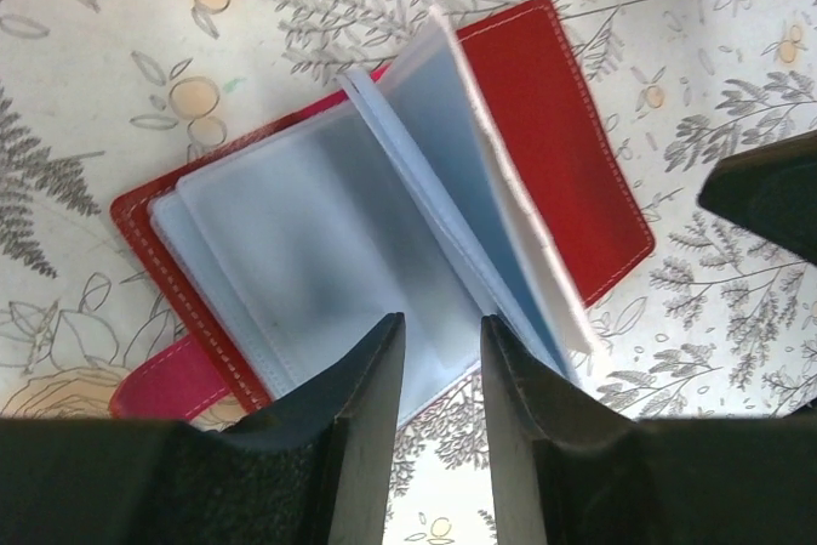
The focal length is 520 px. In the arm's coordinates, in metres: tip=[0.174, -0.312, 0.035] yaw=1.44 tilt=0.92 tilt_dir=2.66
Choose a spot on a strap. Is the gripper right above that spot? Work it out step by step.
Strap: at (175, 386)
Where the gripper would land: (412, 313)
Gap right in the picture ~ -0.070 m
Gap up in the picture ~ -0.018 m
Picture right, in the arm's axes = (cos(yaw), sin(yaw)) = (cos(1.44), sin(1.44)) = (0.130, 0.991)
Picture up, in the arm's axes = (-sin(yaw), cos(yaw)) = (-0.991, 0.130)
Move = gap right * picture right + gap up * picture up = -0.070 * (0.130, 0.991) + (-0.018) * (-0.991, 0.130) = (0.009, -0.072) m
Goal = tip + move = (0.174, -0.312) + (0.009, -0.072) = (0.183, -0.384) m
Length of the move = sqrt(0.009**2 + (-0.072)**2) = 0.073 m
Lined up (within 0.02 m)? 0.073 >= 0.02, so no
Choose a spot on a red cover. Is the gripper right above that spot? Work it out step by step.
Red cover: at (525, 66)
Where the gripper would land: (412, 313)
Gap right in the picture ~ 0.044 m
Gap up in the picture ~ 0.087 m
Picture right, in the arm's axes = (cos(yaw), sin(yaw)) = (cos(1.44), sin(1.44)) = (0.130, 0.991)
Picture up, in the arm's axes = (-sin(yaw), cos(yaw)) = (-0.991, 0.130)
Move = gap right * picture right + gap up * picture up = 0.044 * (0.130, 0.991) + 0.087 * (-0.991, 0.130) = (-0.080, 0.055) m
Goal = tip + move = (0.174, -0.312) + (-0.080, 0.055) = (0.094, -0.257) m
Length of the move = sqrt((-0.080)**2 + 0.055**2) = 0.097 m
Lined up (within 0.02 m)? 0.097 >= 0.02, so no
